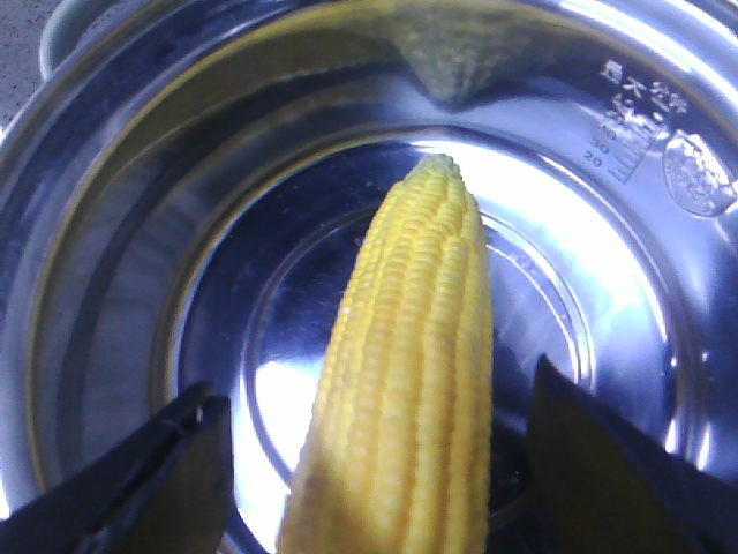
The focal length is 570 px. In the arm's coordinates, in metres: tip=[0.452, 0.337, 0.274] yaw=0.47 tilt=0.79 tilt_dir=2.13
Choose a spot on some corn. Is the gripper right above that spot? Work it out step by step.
Corn: pixel (390, 479)
Spot straight below the gripper: (379, 419)
Offset right in the image ≈ 0.003 m
Offset up in the image ≈ -0.012 m
Image right, in the arm's axes = (cos(yaw), sin(yaw)) = (cos(0.47), sin(0.47)) = (0.892, 0.453)
Image up, in the arm's axes = (-sin(yaw), cos(yaw)) = (-0.453, 0.892)
Move = offset right × image right + offset up × image up = 0.003 × (0.892, 0.453) + (-0.012) × (-0.453, 0.892) = (0.008, -0.009) m
Goal = tip + move = (0.452, 0.337) + (0.008, -0.009) = (0.460, 0.328) m
Length of the move = √(0.008² + (-0.009)²) = 0.012 m
Lined up (within 0.02 m)? 0.012 < 0.02, so yes
